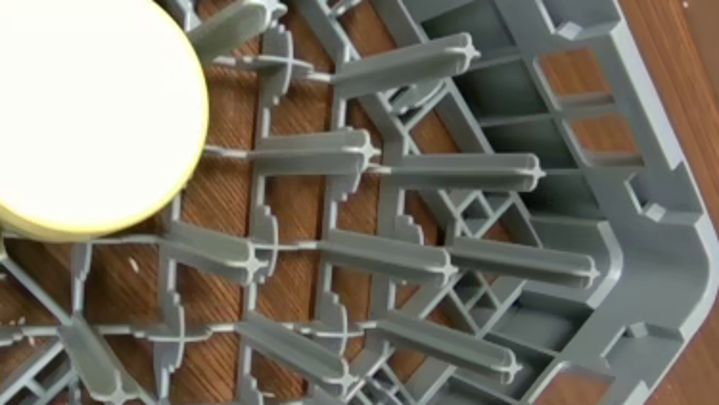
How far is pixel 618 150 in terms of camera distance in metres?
0.30

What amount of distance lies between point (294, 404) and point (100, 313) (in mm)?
98

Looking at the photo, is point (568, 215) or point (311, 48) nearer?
point (311, 48)

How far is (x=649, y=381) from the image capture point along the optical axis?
0.916 feet

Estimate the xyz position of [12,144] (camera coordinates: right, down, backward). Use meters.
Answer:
(-0.072, -0.012, -0.121)

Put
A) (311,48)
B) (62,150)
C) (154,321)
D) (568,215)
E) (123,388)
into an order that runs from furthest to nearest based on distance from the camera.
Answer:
(568,215) → (311,48) → (154,321) → (123,388) → (62,150)

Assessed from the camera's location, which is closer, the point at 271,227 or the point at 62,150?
the point at 62,150

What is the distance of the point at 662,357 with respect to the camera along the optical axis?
287 mm

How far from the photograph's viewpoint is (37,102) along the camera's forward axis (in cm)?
12.4

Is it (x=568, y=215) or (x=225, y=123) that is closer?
(x=225, y=123)

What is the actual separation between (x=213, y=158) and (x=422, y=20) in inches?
4.53

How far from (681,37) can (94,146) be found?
42.4cm

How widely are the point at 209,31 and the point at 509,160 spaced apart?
0.401 feet

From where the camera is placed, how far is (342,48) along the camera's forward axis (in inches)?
11.12

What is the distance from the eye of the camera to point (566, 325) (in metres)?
0.33

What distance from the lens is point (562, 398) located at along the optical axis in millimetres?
293

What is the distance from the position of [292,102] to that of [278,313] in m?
0.10

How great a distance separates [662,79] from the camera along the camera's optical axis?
442mm

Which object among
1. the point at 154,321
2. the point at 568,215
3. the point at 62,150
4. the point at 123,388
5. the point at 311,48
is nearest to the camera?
the point at 62,150

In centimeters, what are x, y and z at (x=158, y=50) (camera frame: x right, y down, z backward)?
(-4.6, -3.4, -13.9)

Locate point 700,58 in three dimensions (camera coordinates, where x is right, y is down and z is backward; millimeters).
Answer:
(223, -94, -462)

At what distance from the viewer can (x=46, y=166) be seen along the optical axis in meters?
0.12

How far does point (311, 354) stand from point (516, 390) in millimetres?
131
